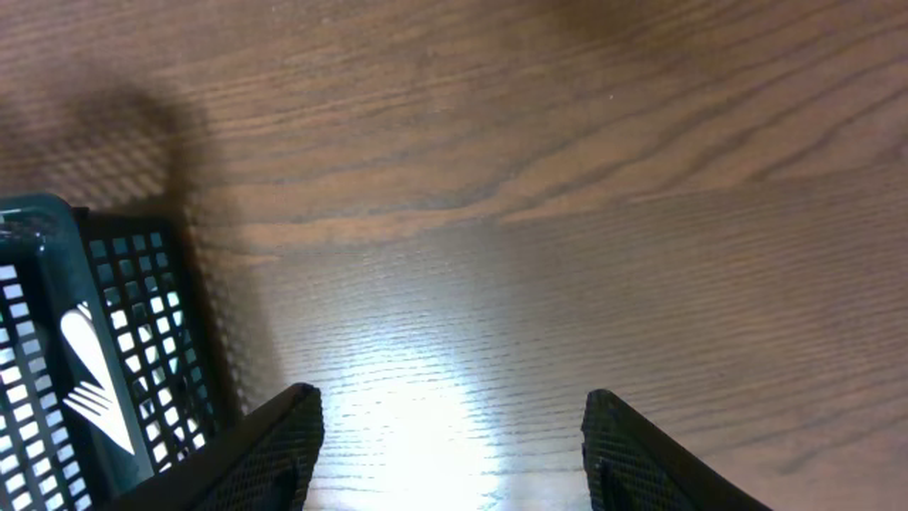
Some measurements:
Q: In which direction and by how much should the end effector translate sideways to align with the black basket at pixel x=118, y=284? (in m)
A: Left: 0.171 m.
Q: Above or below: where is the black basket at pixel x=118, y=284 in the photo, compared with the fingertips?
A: Above.
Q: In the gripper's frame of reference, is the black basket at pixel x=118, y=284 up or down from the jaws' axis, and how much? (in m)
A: Down: 0.040 m.
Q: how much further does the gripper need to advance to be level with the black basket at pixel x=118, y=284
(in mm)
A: Around 133 mm.
